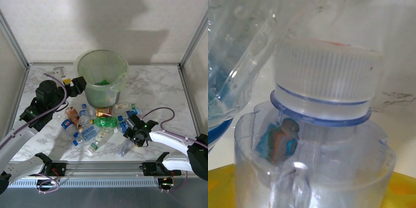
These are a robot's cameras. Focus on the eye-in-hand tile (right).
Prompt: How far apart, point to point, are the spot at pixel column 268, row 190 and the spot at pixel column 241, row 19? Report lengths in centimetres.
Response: 7.7 cm

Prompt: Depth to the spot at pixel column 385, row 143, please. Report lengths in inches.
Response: 3.5 in

